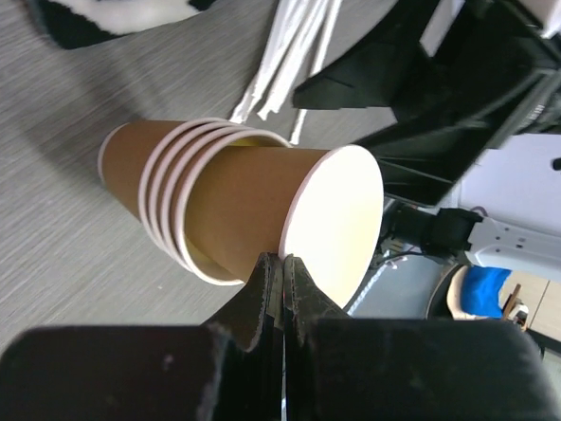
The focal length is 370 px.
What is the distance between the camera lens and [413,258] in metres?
0.799

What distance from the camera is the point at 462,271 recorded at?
97.7cm

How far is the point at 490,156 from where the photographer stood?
0.805 m

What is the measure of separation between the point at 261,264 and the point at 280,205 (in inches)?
1.31

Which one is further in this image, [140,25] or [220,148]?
[140,25]

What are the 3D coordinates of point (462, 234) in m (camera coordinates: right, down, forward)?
(0.276, 0.037, 0.553)

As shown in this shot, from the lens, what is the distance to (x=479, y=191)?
0.873 metres

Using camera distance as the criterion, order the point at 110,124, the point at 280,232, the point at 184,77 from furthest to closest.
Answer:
1. the point at 184,77
2. the point at 110,124
3. the point at 280,232

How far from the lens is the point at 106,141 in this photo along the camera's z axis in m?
0.262

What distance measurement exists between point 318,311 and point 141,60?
0.818 feet

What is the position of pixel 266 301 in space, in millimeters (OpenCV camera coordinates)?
(-3, 22, 92)

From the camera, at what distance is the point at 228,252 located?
0.168 meters

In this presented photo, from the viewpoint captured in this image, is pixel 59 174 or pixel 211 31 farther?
pixel 211 31

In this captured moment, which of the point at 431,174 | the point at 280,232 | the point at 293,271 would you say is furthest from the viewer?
the point at 431,174

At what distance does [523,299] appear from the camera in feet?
11.027

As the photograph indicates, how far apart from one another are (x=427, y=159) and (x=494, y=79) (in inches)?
2.11

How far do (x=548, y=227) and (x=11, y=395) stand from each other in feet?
3.235

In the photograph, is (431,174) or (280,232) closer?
(280,232)

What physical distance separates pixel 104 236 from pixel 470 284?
947 millimetres

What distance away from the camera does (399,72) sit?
25.2cm

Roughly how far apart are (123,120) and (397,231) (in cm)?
49.0

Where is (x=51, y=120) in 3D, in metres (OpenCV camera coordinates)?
(-0.145, -0.057, 0.238)

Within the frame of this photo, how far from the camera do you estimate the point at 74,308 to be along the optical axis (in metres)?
0.284
